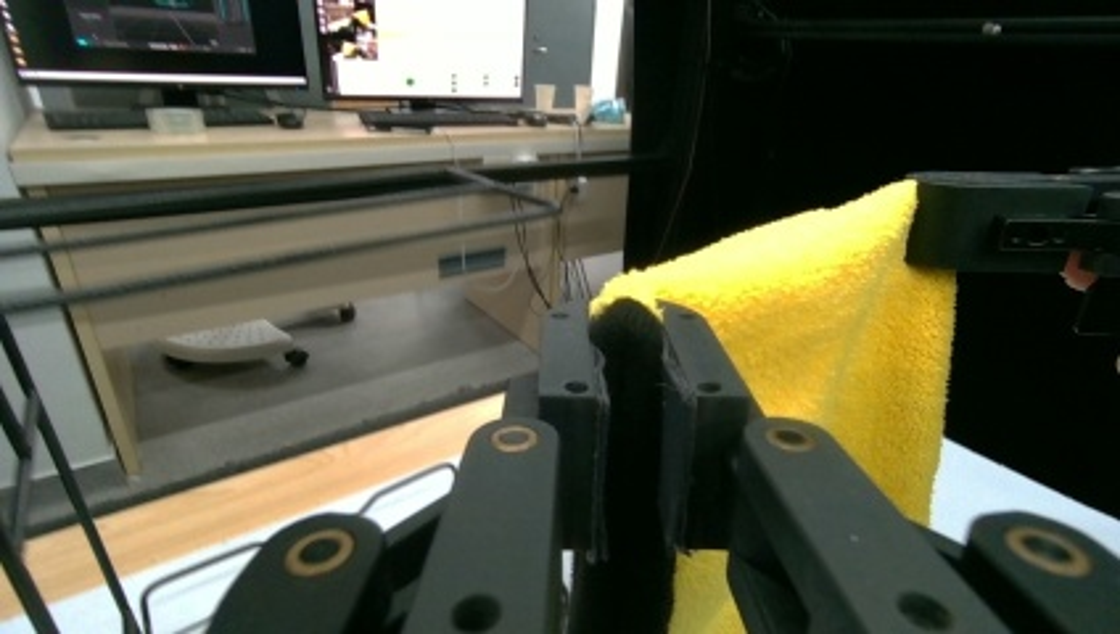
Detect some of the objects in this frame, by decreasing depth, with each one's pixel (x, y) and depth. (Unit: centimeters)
1. white office chair base: [228, 344], 166.5 cm
2. computer monitor: [416, 54], 166.1 cm
3. black keyboard: [373, 120], 148.2 cm
4. computer monitor: [186, 48], 139.8 cm
5. black keyboard: [101, 117], 122.3 cm
6. wooden desk: [43, 162], 100.9 cm
7. wooden desk: [162, 532], 43.0 cm

